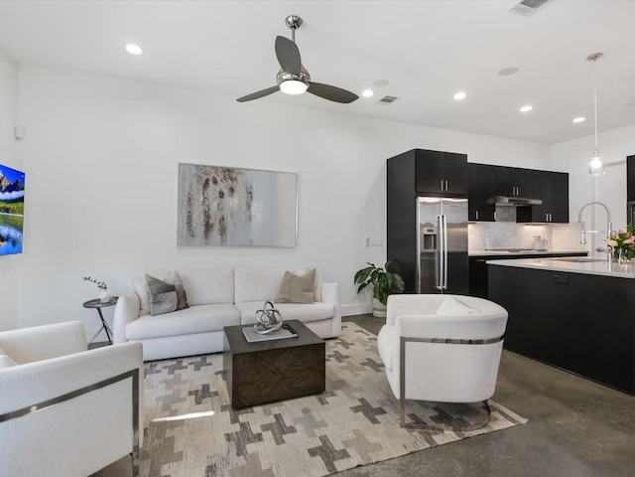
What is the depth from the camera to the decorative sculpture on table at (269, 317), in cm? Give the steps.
Edge pixels: (267, 300), (267, 333)
Real size across the view ≈ 29.4 cm
Apparent size = 333 - 300 = 33 px
Focal length ≈ 320 px
Distance from the camera = focal length × real size / apparent size = 320 × 29.4 / 33 = 285.1 cm
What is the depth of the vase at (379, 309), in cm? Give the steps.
Edge pixels: (377, 298), (377, 317)
Real size across the view ≈ 28.8 cm
Apparent size = 317 - 298 = 19 px
Distance from the camera = focal length × real size / apparent size = 320 × 28.8 / 19 = 485.1 cm
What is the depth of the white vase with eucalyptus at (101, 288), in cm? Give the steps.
Edge pixels: (87, 276), (107, 302)
Real size across the view ≈ 36.8 cm
Apparent size = √((107 - 87)² + (302 - 276)²) = 33 px
Distance from the camera = focal length × real size / apparent size = 320 × 36.8 / 33 = 356.8 cm
